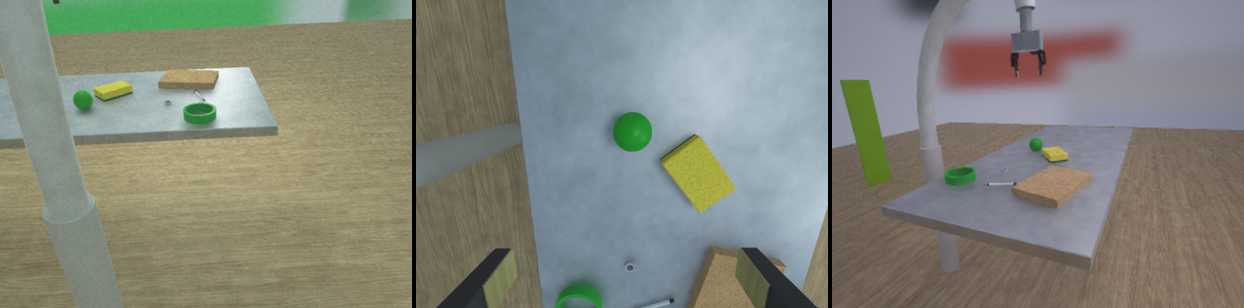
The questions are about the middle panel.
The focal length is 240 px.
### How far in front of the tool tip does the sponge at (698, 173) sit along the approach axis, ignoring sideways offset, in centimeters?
27.0

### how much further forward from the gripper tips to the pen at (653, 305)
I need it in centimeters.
29.7

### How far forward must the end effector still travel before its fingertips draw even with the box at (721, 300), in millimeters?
280

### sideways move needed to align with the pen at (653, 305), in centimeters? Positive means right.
+5.5

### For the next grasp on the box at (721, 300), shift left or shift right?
right

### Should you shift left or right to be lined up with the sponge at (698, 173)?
right

